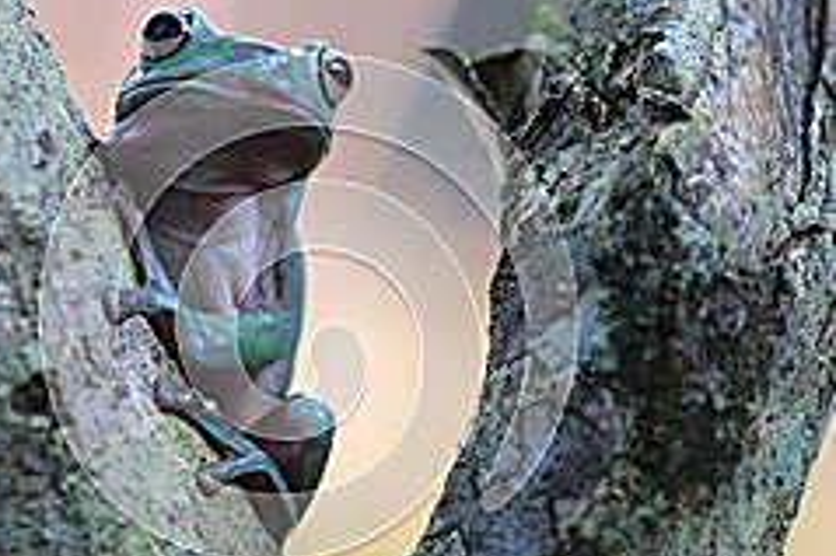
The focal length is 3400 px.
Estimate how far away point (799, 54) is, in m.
0.40
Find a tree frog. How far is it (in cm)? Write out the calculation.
Pixel: (229, 239)
Opposite edges: (194, 8), (278, 533)
Size in pixels = √((278 − 194)² + (533 − 8)²) = 532 px
Physical size ≈ 6.5 cm
Depth = focal length × physical size / size in pixels = 3400 × 6.5 / 532 = 41.5 cm
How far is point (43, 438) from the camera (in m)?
0.34
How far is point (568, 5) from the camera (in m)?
0.42
